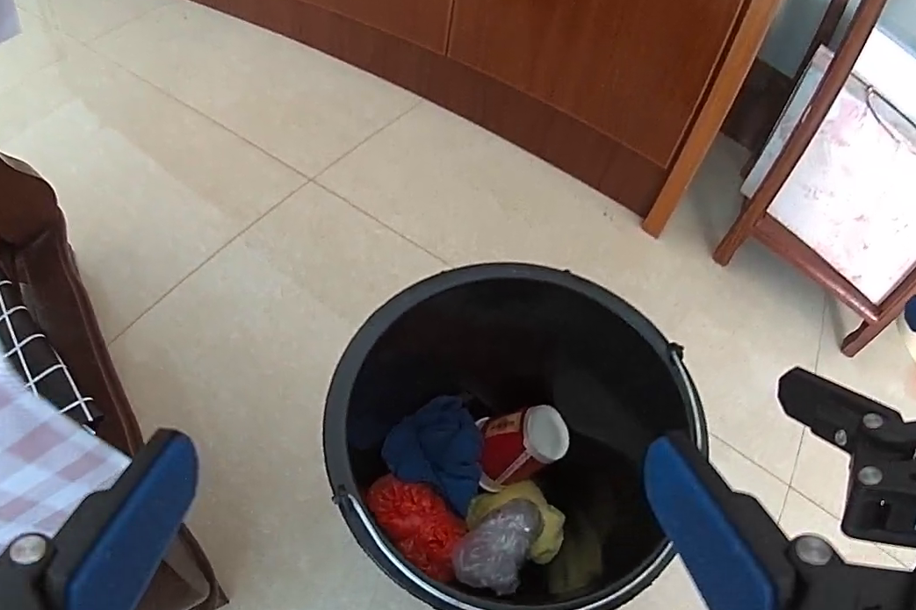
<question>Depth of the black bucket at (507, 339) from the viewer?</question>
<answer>That's 426 mm.</answer>
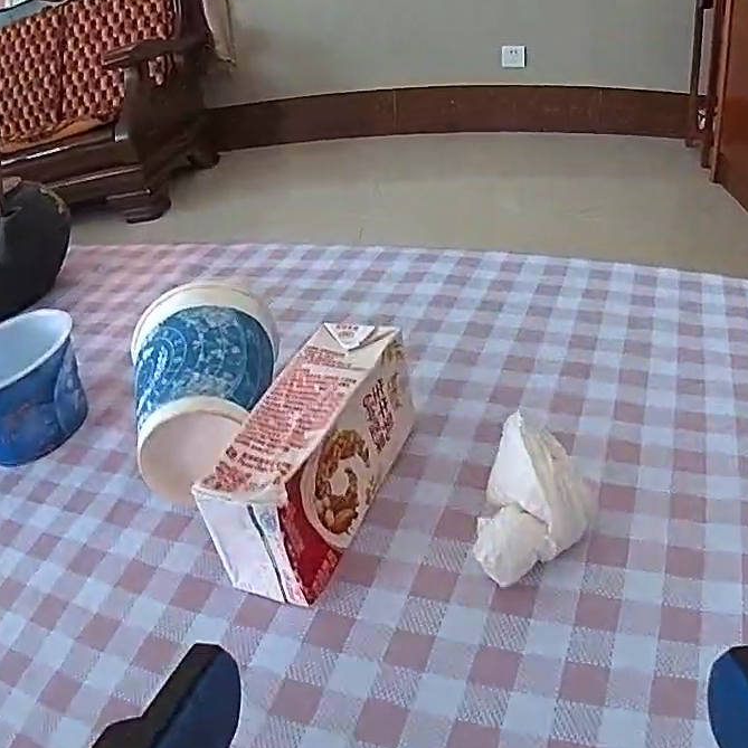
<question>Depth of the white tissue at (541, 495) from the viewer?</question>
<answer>That's 228 mm.</answer>
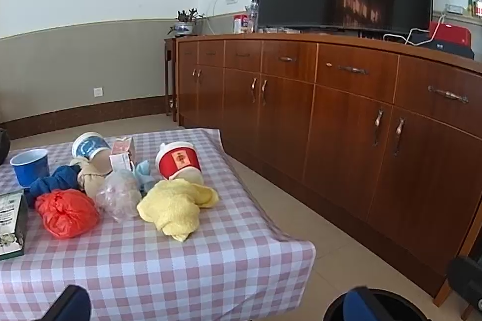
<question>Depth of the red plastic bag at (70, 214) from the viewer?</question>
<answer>That's 350 mm.</answer>
